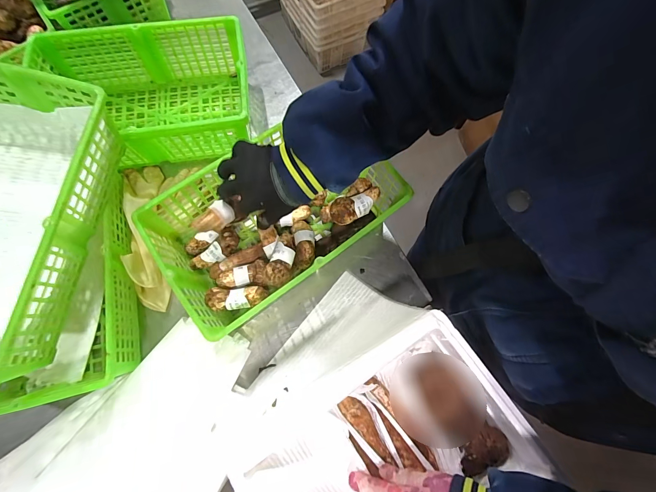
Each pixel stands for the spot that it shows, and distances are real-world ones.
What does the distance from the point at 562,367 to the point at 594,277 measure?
0.154 m

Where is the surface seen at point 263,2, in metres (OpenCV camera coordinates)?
(-0.313, -1.164, 1.500)

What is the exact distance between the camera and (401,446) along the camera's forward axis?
38.6cm

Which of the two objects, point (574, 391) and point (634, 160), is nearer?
point (634, 160)

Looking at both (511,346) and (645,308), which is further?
(511,346)

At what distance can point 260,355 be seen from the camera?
473mm

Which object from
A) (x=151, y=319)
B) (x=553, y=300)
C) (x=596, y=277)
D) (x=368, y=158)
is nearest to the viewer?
(x=596, y=277)

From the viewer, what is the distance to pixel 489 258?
337 millimetres

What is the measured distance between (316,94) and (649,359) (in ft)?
1.103

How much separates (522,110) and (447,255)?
0.277 m

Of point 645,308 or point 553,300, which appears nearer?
point 645,308

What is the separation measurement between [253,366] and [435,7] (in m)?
0.472

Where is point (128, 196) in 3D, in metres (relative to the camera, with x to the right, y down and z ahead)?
(-0.320, -0.078, 0.497)

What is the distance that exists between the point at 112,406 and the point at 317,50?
4.814 feet

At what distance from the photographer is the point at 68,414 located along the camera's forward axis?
432 millimetres

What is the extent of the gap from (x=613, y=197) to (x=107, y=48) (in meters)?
0.709

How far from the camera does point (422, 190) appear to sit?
1426 millimetres

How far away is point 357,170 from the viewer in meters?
0.358

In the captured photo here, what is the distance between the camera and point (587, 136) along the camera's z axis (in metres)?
0.145

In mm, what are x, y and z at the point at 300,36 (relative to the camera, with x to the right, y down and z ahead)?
(-132, -991, 1489)

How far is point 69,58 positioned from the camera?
0.529 metres

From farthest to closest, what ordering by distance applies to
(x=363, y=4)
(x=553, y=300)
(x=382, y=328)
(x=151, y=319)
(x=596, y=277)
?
(x=363, y=4)
(x=151, y=319)
(x=382, y=328)
(x=553, y=300)
(x=596, y=277)

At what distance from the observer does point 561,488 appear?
0.295 metres
